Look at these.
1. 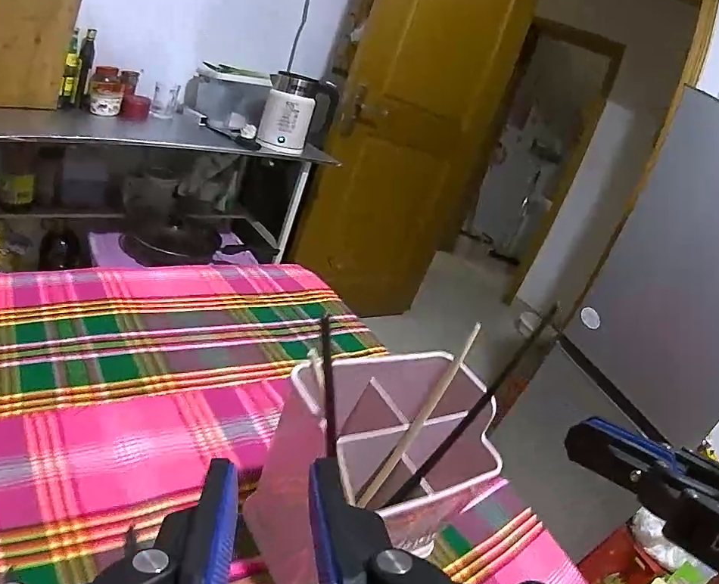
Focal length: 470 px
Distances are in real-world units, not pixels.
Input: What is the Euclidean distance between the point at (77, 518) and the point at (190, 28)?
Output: 1573mm
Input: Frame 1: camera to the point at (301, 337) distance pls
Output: 561mm
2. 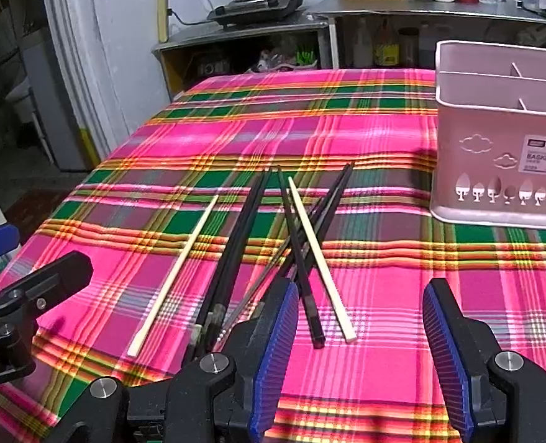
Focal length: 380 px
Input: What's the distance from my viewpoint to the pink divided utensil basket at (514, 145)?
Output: 247mm
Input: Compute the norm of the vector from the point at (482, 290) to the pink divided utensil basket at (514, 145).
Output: 115mm
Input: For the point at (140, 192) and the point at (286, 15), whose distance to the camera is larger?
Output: the point at (286, 15)
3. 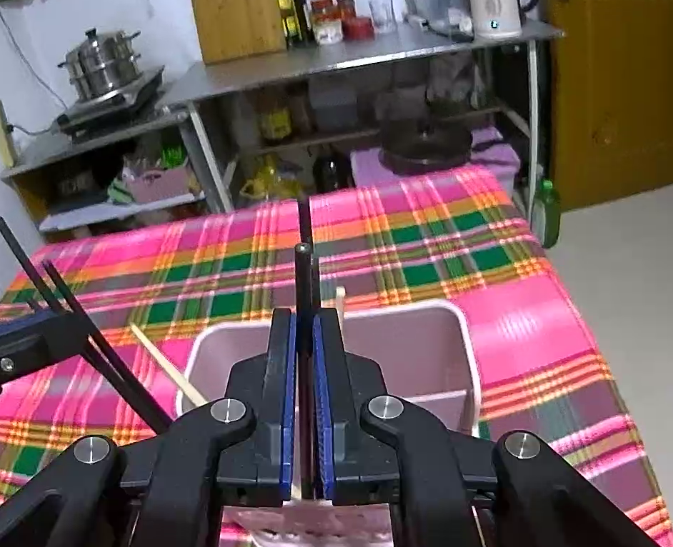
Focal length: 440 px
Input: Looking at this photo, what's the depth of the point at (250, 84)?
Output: 1092mm
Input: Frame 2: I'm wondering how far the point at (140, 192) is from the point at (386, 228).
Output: 300mm
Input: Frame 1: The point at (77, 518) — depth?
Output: 250mm
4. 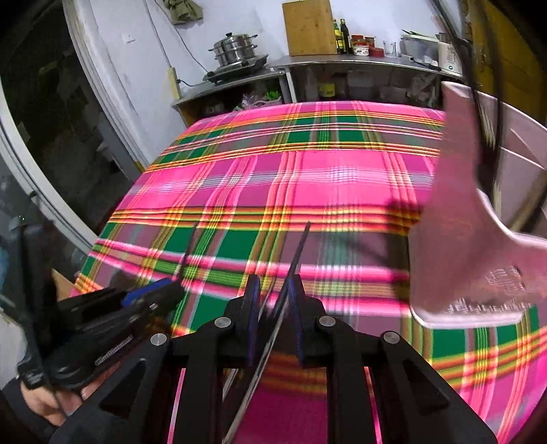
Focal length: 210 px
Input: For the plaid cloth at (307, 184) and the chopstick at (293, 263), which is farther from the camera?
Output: the plaid cloth
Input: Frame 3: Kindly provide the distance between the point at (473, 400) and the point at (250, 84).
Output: 1099mm
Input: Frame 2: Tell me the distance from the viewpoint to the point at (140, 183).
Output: 470mm
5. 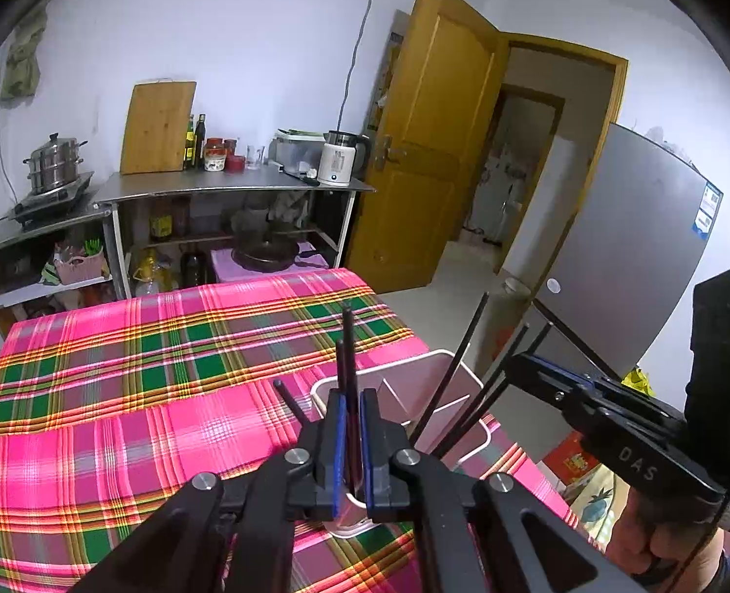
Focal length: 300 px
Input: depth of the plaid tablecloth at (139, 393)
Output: 281mm
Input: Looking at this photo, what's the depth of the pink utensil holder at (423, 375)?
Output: 285mm
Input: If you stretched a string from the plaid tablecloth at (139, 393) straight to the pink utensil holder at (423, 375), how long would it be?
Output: 341mm
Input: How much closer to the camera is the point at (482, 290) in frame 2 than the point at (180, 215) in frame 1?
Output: 1194mm
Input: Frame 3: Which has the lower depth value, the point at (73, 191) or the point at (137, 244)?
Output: the point at (137, 244)
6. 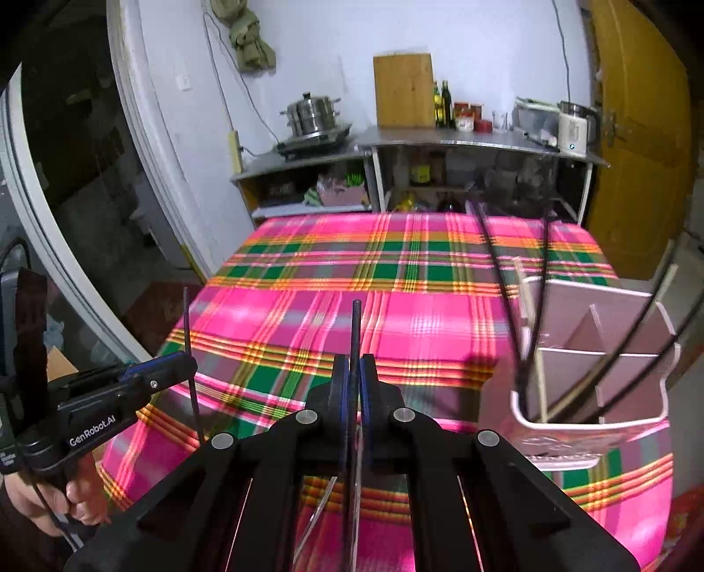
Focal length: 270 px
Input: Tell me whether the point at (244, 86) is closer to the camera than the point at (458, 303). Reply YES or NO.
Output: NO
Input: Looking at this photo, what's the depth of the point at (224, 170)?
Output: 1164mm
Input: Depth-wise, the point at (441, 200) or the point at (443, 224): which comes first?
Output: the point at (443, 224)
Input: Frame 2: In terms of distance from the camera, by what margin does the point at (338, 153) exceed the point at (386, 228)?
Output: 115mm
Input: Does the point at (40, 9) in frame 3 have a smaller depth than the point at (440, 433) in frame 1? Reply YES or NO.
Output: NO
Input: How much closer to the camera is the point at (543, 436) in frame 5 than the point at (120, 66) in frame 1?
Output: 203mm
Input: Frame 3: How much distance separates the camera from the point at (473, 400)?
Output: 197mm
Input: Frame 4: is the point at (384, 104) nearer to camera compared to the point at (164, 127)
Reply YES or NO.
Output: YES
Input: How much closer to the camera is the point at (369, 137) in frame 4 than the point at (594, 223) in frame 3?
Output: 1178mm
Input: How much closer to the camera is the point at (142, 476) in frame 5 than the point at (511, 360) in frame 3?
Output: 146mm
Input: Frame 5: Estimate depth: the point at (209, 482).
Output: 60mm
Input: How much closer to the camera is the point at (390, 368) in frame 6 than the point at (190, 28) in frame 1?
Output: 1050mm
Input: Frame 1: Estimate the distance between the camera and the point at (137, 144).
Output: 1028mm
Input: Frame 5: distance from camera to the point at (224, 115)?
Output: 1142mm
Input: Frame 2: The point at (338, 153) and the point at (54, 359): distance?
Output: 371mm
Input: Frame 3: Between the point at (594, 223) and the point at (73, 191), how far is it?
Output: 1931mm
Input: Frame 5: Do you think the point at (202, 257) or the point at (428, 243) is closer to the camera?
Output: the point at (202, 257)
